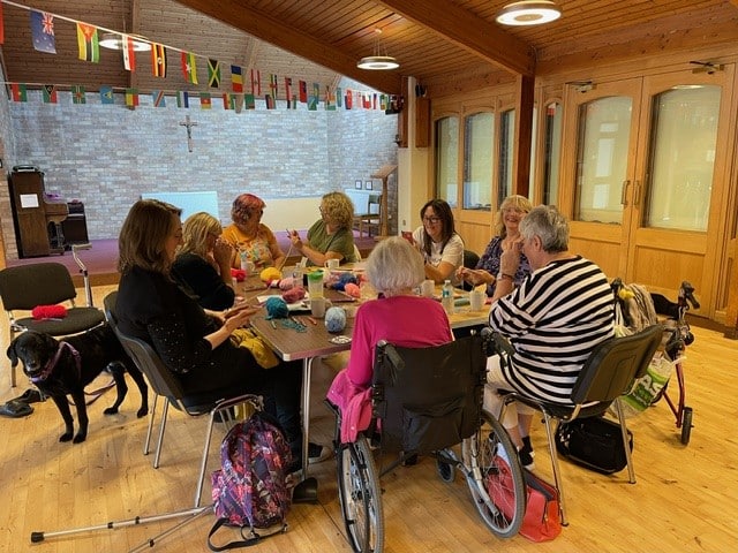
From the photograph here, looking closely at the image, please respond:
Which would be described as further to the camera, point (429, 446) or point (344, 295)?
point (344, 295)

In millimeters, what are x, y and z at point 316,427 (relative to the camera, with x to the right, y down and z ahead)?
(-272, 785, 2816)

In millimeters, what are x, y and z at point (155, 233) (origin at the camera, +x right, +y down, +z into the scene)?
(-787, -159, 2000)

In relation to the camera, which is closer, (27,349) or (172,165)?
(27,349)

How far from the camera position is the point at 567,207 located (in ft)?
18.9

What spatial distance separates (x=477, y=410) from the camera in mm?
1831

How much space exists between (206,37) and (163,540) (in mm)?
7834

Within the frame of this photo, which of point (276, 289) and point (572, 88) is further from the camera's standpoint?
point (572, 88)

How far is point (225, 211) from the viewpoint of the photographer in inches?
405

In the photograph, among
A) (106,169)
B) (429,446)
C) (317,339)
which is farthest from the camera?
(106,169)

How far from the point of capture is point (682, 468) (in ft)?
7.84

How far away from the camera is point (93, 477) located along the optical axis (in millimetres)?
2391

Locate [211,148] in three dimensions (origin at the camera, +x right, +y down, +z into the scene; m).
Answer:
(-2.89, -2.36, 9.98)

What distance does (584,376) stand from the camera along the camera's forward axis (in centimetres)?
188

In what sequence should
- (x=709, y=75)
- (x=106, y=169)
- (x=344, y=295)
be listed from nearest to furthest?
(x=344, y=295) → (x=709, y=75) → (x=106, y=169)

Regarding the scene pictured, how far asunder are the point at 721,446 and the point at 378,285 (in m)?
1.95

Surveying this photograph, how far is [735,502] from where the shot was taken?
2.14m

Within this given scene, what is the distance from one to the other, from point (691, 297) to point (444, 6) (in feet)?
12.0

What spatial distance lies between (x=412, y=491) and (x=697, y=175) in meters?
4.01

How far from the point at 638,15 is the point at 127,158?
806cm

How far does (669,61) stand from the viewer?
183 inches

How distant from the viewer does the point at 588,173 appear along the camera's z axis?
5.62 metres

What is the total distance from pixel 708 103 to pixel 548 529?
162 inches
